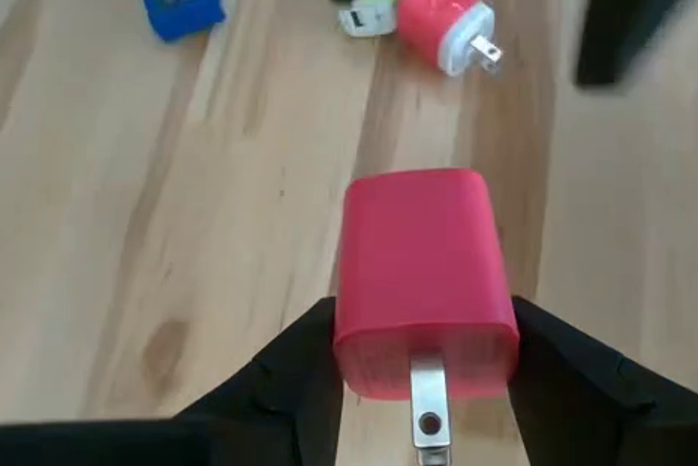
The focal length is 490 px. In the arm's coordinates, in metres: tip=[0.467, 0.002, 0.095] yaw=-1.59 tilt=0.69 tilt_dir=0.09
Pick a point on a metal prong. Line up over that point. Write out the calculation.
Metal prong: at (429, 388)
Spot straight below the gripper: (430, 314)
Gap right in the picture ≈ -0.001 m
Gap up in the picture ≈ -0.016 m
Picture right, in the arm's axes = (cos(yaw), sin(yaw)) = (cos(-1.59), sin(-1.59)) = (-0.019, -1.000)
Picture up, in the arm's axes = (-sin(yaw), cos(yaw)) = (1.000, -0.019)
Move = gap right × picture right + gap up × picture up = -0.001 × (-0.019, -1.000) + (-0.016) × (1.000, -0.019) = (-0.016, 0.001) m
Target = tip + move = (0.467, 0.002) + (-0.016, 0.001) = (0.451, 0.003) m
Length of the move = √((-0.016)² + 0.001²) = 0.016 m
Lined up already (within 0.02 m)? 0.016 < 0.02, so yes
